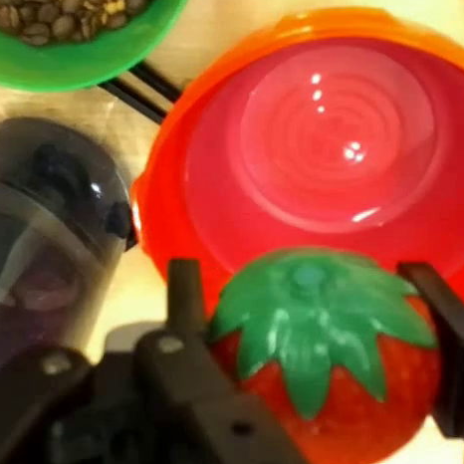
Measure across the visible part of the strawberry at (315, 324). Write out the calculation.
Real span ≈ 4.4 cm
Edges: (256, 260), (414, 433)
Apparent span = √((414 − 256)² + (433 − 260)²) = 234 px
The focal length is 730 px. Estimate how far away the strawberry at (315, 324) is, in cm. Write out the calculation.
Depth = focal length × real span ÷ apparent span = 730 × 4.4 ÷ 234 = 13.7 cm
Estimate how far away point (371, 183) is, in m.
0.314
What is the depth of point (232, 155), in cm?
30.6
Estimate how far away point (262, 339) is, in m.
0.133
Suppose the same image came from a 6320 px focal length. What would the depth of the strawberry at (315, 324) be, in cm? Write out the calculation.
Depth = focal length × real span ÷ apparent span = 6320 × 4.4 ÷ 234 = 118.8 cm
